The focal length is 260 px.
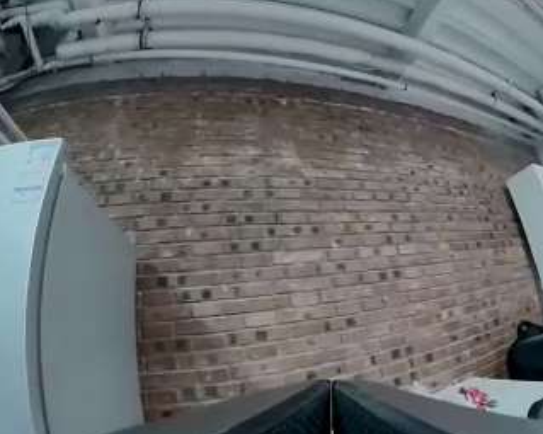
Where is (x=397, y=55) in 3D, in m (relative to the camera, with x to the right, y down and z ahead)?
(0.696, -1.001, 1.324)

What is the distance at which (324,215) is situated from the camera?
1.133 meters

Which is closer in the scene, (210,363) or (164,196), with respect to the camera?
(210,363)

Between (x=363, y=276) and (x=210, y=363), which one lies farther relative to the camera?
(x=363, y=276)

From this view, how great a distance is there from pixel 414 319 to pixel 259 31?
161.0 centimetres

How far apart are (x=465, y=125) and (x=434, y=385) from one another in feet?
6.467

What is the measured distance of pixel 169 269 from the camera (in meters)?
0.954

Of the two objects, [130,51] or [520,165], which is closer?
[130,51]

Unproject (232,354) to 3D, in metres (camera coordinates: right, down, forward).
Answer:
(-0.154, 0.475, 0.846)

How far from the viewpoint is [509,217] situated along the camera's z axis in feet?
4.442

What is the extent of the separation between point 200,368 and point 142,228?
0.563 meters

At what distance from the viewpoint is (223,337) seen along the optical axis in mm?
869

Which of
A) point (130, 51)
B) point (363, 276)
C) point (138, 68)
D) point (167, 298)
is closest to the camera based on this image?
point (167, 298)

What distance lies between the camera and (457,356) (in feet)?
2.947

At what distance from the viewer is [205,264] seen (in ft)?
3.207

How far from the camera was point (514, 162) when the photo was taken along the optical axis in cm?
166.2

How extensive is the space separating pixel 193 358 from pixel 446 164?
1753 millimetres

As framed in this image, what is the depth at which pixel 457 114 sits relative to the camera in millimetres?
1685

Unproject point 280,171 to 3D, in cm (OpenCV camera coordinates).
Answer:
(3.6, -21.2, 120.4)

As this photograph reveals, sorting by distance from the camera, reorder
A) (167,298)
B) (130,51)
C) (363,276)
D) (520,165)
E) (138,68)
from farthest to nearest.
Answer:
(520,165) → (138,68) → (130,51) → (363,276) → (167,298)

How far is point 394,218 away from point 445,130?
1.022m

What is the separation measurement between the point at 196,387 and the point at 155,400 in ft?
0.500

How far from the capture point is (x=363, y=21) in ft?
4.711
